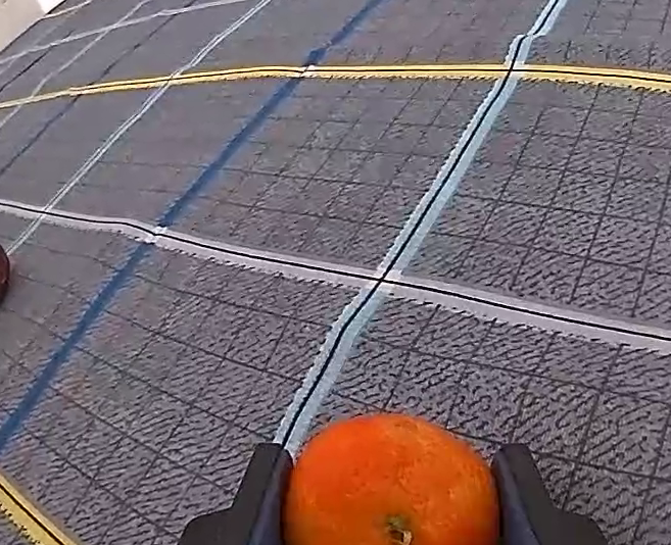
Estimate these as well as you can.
nearer item, the point at x=450, y=124 vs the point at x=69, y=229 ... the point at x=450, y=124
range to the point at x=45, y=101 ... 0.441 meters
distance camera to the point at x=124, y=512 ... 0.154 meters
the point at x=32, y=435 z distance from camera ... 0.188 meters
